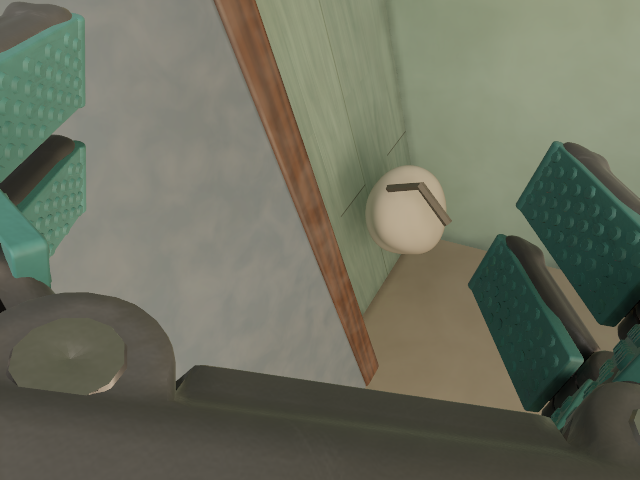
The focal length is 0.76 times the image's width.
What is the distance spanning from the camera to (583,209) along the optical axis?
4.29 inches

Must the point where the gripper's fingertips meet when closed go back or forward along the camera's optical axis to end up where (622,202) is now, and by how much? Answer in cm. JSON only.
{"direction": "back", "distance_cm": 2.7}

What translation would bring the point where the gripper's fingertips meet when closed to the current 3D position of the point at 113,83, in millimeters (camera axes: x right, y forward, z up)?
(-160, 255, 105)

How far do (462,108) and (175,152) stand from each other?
1.95 metres

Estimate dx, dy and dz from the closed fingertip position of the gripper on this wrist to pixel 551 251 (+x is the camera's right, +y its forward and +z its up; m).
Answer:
(0.057, -0.011, -0.020)

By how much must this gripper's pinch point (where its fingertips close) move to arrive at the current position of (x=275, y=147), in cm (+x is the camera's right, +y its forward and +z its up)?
(-4.9, 43.2, 8.9)

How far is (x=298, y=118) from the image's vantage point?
1.73m

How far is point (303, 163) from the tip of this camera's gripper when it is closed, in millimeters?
488

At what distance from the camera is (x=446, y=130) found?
7.549ft

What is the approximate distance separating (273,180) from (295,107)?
3.917ft

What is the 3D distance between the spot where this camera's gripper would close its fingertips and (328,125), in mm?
1808

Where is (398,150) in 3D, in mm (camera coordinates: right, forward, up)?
(389, 2426, 444)

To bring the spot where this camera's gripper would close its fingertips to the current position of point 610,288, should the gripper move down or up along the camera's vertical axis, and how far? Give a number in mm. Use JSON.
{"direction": "down", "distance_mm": 27}

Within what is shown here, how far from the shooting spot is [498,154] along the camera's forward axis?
7.343 feet

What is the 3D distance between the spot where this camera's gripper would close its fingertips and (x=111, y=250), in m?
0.34

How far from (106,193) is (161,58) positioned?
12.3 cm

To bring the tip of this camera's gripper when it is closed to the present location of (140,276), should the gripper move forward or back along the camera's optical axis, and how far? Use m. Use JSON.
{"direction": "forward", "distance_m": 0.320}

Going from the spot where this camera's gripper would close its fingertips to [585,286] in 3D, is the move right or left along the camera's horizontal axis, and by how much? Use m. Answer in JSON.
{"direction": "right", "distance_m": 0.059}

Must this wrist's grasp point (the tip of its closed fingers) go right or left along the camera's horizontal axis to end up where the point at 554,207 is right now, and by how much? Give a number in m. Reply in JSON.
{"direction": "right", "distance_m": 0.059}

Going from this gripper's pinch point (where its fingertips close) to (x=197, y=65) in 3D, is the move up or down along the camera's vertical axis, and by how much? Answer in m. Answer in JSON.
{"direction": "up", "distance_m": 0.141}
